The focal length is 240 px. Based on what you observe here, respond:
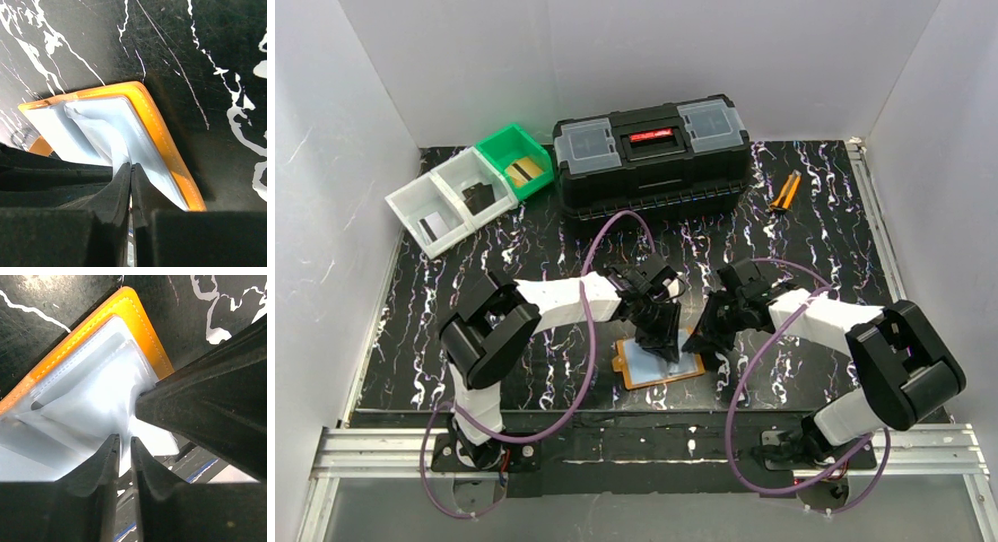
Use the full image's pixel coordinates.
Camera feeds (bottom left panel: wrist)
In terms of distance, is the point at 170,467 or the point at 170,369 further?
the point at 170,467

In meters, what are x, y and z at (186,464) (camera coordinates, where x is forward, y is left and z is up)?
(0.280, -0.061, -0.065)

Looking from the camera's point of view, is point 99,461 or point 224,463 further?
point 224,463

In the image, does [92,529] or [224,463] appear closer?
[92,529]

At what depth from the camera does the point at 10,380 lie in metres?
0.101

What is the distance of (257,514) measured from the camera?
3.1 cm

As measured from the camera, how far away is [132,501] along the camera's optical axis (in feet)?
0.848

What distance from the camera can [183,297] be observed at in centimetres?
12.8

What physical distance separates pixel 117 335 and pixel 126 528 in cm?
25.4

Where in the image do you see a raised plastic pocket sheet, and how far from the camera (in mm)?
(107, 394), 126 mm

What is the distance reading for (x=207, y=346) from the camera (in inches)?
6.48

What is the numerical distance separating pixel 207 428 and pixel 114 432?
5.5 cm

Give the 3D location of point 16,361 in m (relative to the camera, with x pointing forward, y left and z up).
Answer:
(0.098, 0.048, 0.019)

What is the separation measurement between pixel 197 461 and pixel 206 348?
16.6cm

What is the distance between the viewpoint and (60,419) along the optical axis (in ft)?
0.393

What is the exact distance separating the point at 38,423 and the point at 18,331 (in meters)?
0.043

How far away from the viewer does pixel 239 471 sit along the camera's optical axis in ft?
1.358

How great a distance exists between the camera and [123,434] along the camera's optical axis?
149 mm
